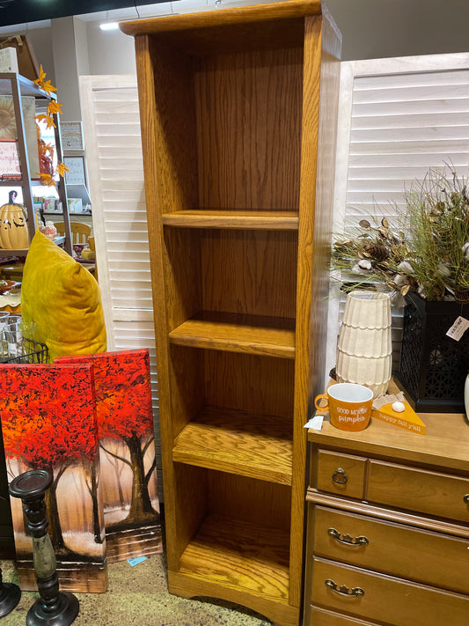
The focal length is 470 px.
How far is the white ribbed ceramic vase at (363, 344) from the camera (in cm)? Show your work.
Edges: (378, 292), (375, 396)
Physical size ≈ 30.4 cm
Apparent size = √((378 - 375)² + (396 - 292)²) = 104 px
Distance from the camera = focal length · physical size / apparent size = 470 · 30.4 / 104 = 137.4 cm
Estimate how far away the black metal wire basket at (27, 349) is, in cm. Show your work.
Edges: (0, 354), (48, 353)
Physical size ≈ 17.6 cm
Apparent size = √((48 - 0)² + (354 - 353)²) = 48 px
Distance from the camera = focal length · physical size / apparent size = 470 · 17.6 / 48 = 172.3 cm
